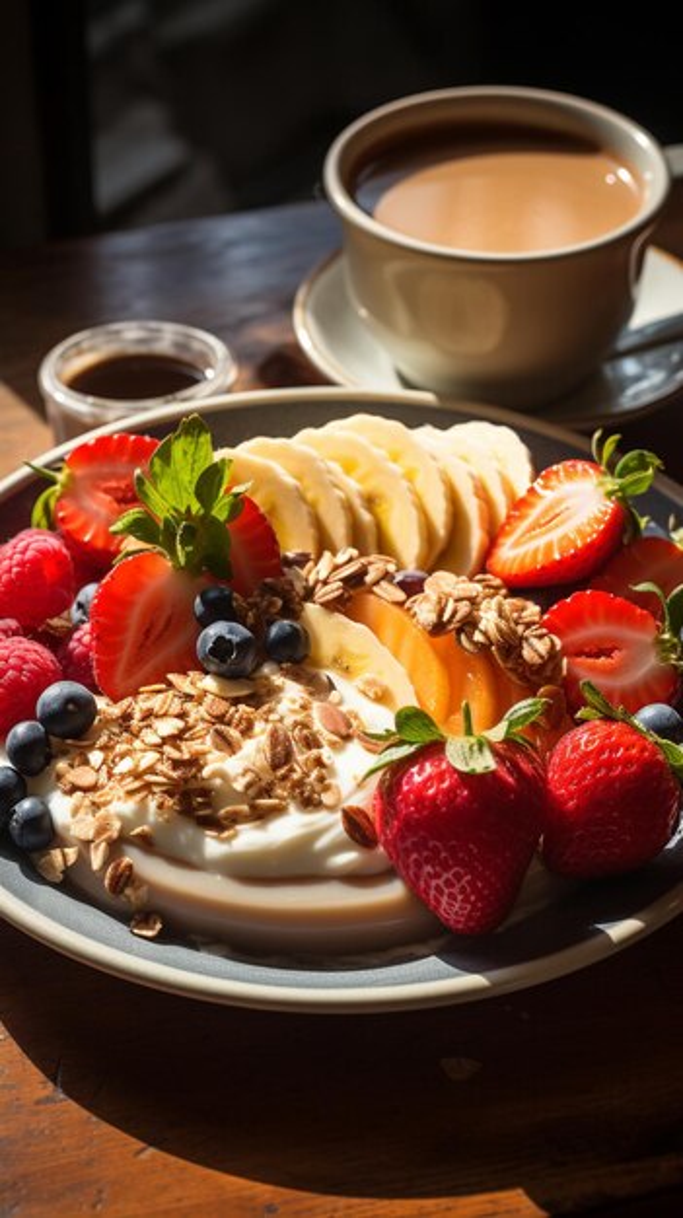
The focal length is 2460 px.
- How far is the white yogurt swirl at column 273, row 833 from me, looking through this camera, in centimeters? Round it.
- 54 cm.
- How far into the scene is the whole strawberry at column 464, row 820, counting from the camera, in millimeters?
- 521 mm.
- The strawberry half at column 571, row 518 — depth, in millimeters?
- 605 mm.
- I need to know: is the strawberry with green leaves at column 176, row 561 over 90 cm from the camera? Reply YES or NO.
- NO.
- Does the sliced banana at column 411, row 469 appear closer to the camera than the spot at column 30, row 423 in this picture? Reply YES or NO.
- YES.
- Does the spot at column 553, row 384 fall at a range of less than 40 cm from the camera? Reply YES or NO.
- NO.
